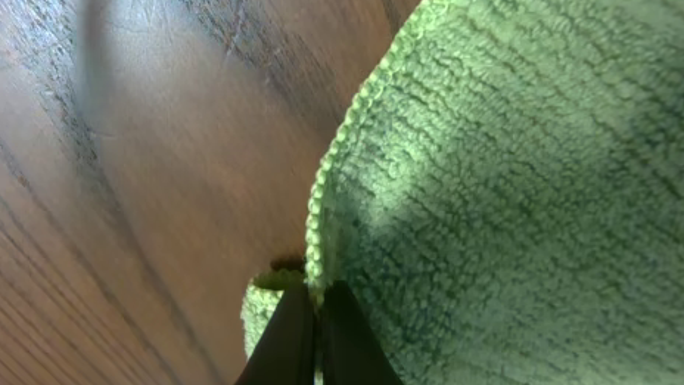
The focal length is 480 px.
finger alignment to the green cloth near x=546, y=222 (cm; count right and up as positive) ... (+4.5, +2.1)
